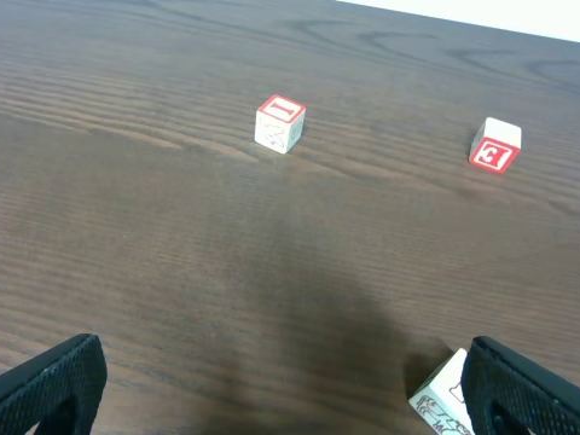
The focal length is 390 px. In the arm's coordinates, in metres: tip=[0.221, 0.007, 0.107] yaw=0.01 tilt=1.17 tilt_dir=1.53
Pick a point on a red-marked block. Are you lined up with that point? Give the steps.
Red-marked block: at (496, 144)
Spot straight below the gripper: below the picture
Error right in the picture ≈ 0.185 m
Error up in the picture ≈ 0.217 m
Picture right, in the arm's axes = (cos(yaw), sin(yaw)) = (cos(0.01), sin(0.01)) = (1.000, 0.010)
Picture up, in the arm's axes = (-sin(yaw), cos(yaw)) = (-0.010, 1.000)
Move = error right · picture right + error up · picture up = 0.185 · (1.000, 0.010) + 0.217 · (-0.010, 1.000) = (0.183, 0.219) m
Target = tip + move = (0.221, 0.007) + (0.183, 0.219) = (0.404, 0.226) m
Length of the move = √(0.183² + 0.219²) = 0.285 m
Lined up (within 0.02 m)? 0.285 ≥ 0.02, so no
